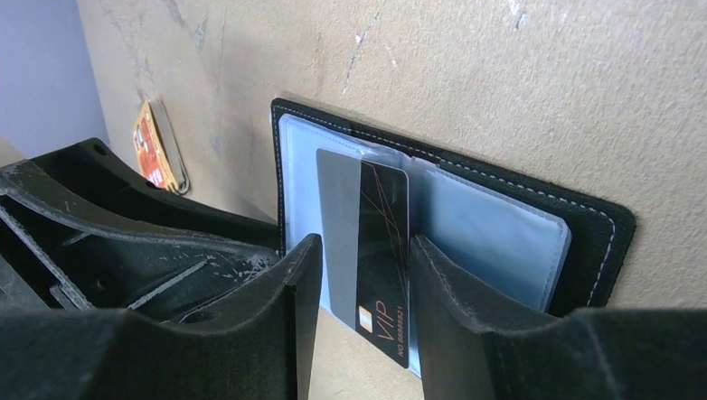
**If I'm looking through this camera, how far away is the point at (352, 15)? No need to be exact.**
It's about 0.15 m away.

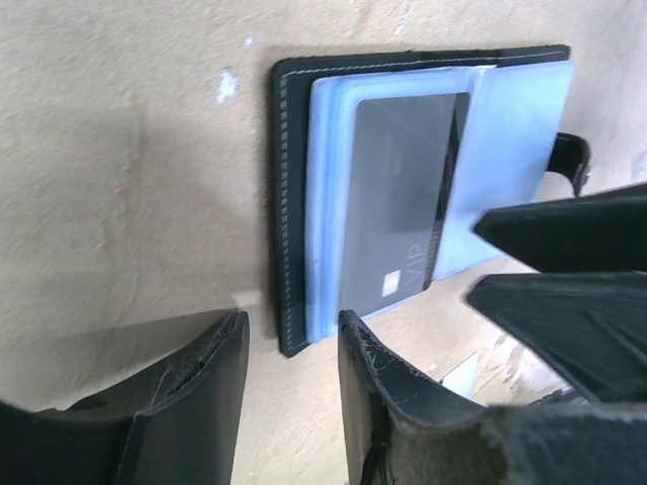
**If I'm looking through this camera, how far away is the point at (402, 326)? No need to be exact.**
It's about 0.22 m away.

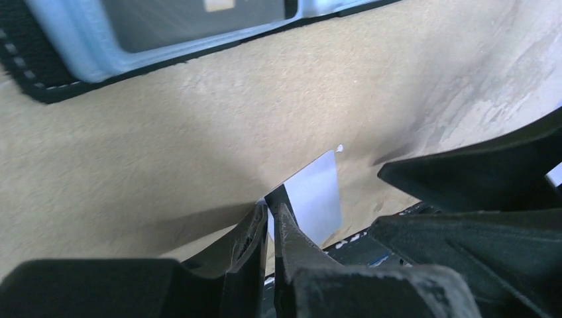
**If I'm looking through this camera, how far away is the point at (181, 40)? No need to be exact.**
It's about 0.08 m away.

